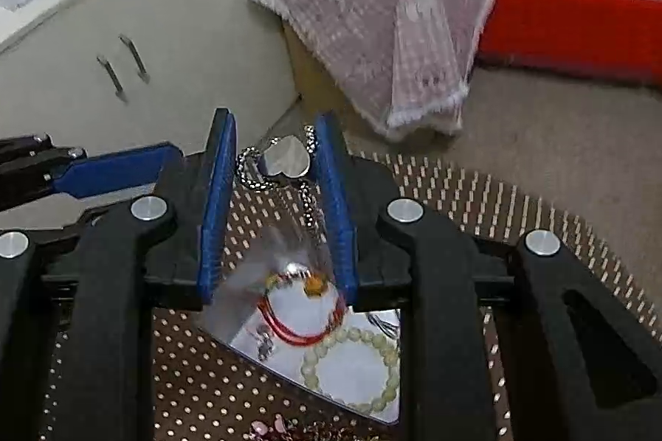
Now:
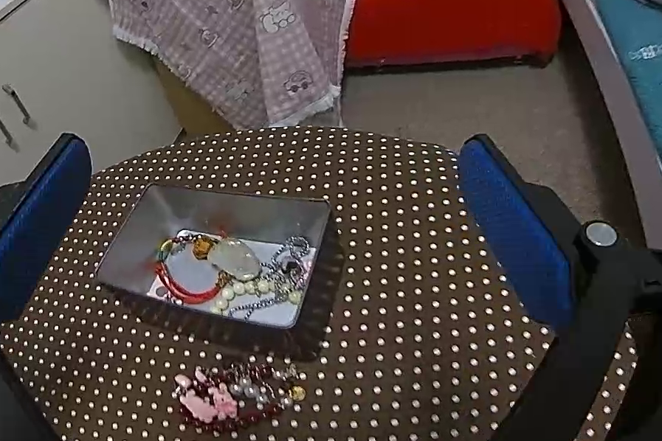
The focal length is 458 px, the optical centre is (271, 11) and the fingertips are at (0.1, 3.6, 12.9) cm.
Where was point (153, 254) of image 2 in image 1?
[258, 285]
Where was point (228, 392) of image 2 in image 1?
out of view
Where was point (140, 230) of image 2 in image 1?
[253, 265]
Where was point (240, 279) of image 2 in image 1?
[346, 327]
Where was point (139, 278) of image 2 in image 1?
[238, 306]
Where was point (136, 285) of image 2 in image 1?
[233, 316]
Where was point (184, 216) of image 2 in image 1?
[296, 250]
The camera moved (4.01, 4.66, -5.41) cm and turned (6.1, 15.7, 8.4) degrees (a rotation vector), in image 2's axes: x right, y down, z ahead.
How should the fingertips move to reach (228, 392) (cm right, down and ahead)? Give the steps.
In image 1: out of view, so can't triangulate
Depth ≈ 20.9 cm
Right of the camera ≈ -2.7 cm
Down from the camera ≈ 23.7 cm
Offset = (right, down, depth) - fingertips = (-2.7, 23.7, 20.9) - (0.1, 3.6, 12.9) = (-2.8, 20.1, 8.0) cm
Between the fingers? no
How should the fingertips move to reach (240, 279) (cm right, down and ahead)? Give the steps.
In image 1: (346, 327)
Lens distortion: too large to triangulate
Depth ≈ 29.2 cm
Right of the camera ≈ -2.2 cm
Down from the camera ≈ 19.5 cm
Offset = (right, down, depth) - fingertips = (-2.2, 19.5, 29.2) - (0.1, 3.6, 12.9) = (-2.3, 15.9, 16.3) cm
Between the fingers? no
